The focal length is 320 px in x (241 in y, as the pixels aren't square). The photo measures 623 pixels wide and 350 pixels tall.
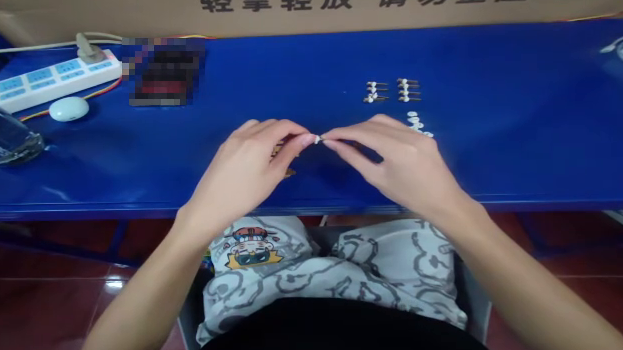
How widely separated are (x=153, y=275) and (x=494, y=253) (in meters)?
0.289

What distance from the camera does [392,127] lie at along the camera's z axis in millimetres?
284

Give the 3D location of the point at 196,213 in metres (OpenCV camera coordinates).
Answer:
(-0.098, 0.042, 0.268)

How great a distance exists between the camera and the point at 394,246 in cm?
54.9

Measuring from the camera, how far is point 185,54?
0.481 metres

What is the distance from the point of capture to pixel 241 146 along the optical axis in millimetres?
267

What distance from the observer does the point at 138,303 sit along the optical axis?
0.943 ft

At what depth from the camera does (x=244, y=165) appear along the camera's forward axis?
0.265m

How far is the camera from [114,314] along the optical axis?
29.3cm

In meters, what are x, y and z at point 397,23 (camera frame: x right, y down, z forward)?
(0.141, -0.329, 0.494)

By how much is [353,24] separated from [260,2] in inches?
6.20

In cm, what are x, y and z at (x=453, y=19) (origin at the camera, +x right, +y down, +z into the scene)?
(22.7, -33.3, 49.4)

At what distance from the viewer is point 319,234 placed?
677 millimetres

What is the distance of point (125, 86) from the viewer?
41.9cm

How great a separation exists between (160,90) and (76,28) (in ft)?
0.726

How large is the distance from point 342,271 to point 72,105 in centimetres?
49.9
